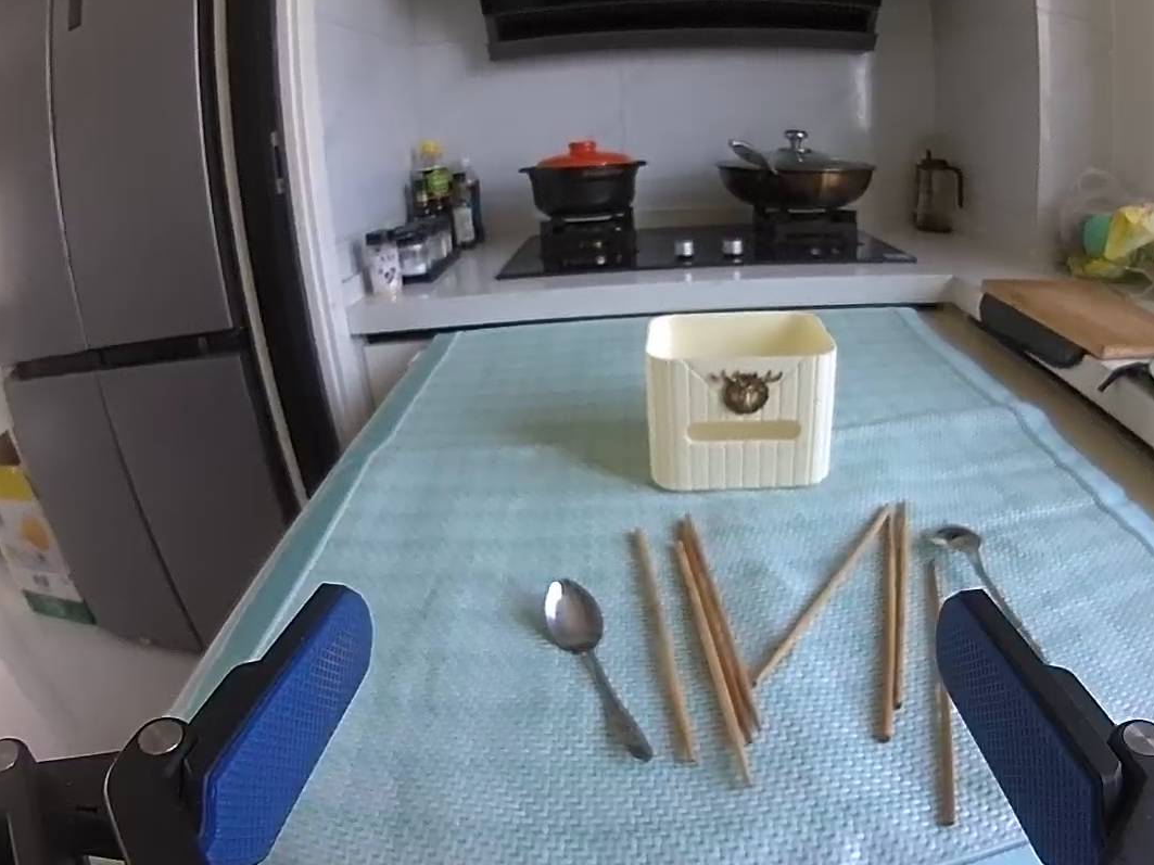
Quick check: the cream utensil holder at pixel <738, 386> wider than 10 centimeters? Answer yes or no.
yes
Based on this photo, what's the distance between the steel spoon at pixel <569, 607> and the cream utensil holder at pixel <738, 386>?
My estimate is 23.0 centimeters.
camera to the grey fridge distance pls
Depth: 104.1 centimeters.
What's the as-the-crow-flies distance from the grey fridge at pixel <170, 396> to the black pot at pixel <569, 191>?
Roughly 87.4 centimeters in a straight line.
